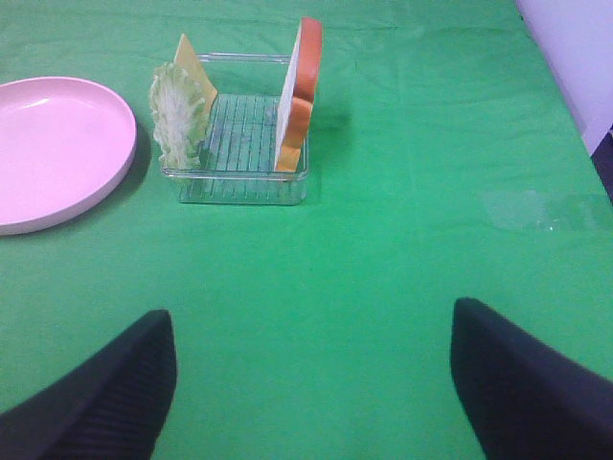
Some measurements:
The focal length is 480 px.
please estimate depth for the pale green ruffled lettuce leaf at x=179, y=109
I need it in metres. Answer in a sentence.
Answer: In this image, the depth of the pale green ruffled lettuce leaf at x=179, y=109 is roughly 0.457 m.
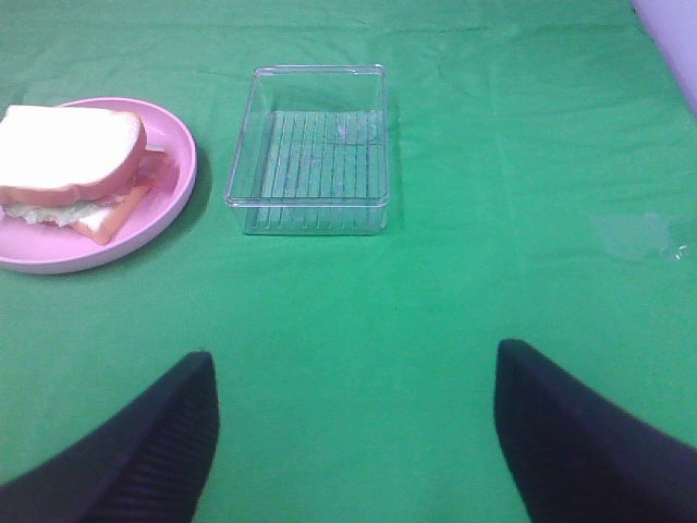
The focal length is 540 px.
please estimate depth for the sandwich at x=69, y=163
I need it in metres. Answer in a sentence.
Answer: In this image, the depth of the sandwich at x=69, y=163 is roughly 0.447 m.
